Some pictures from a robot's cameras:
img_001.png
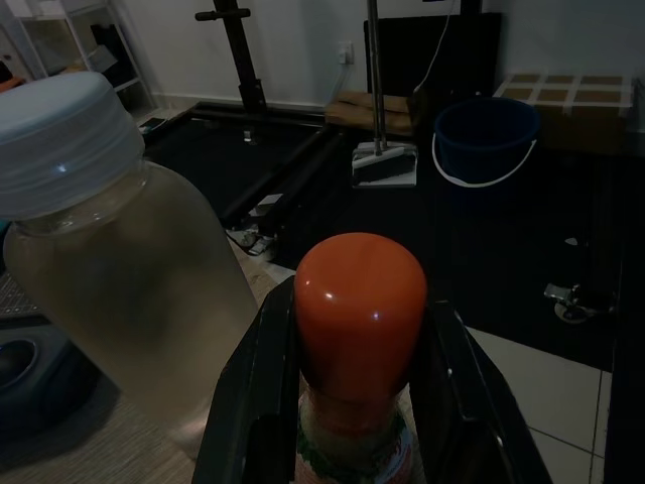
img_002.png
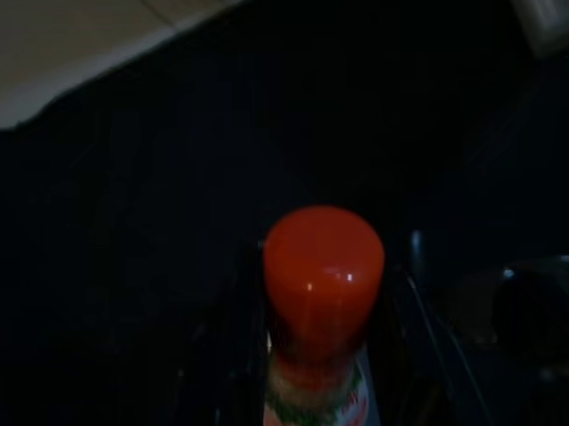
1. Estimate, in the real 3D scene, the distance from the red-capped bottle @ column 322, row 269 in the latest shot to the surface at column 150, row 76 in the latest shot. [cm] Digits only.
54.7
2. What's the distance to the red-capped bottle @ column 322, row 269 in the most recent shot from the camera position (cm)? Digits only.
7.1
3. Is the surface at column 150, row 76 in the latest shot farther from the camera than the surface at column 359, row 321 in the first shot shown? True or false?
True
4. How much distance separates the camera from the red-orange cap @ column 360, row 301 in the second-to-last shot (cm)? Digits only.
7.3
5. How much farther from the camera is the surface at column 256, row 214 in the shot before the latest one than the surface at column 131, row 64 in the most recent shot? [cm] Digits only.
65.9
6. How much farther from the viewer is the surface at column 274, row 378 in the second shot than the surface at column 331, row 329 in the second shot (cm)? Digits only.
2.6
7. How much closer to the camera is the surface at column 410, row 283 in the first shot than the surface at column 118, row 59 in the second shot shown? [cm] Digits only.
45.2
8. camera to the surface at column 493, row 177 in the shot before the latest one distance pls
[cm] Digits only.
99.2
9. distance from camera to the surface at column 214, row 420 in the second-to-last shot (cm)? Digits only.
6.5
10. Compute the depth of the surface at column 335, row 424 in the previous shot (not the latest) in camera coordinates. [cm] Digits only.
9.5
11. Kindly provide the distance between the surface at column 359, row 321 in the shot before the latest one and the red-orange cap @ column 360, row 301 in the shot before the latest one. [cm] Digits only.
0.4
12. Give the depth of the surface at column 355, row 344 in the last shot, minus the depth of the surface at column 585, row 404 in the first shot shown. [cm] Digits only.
-68.9
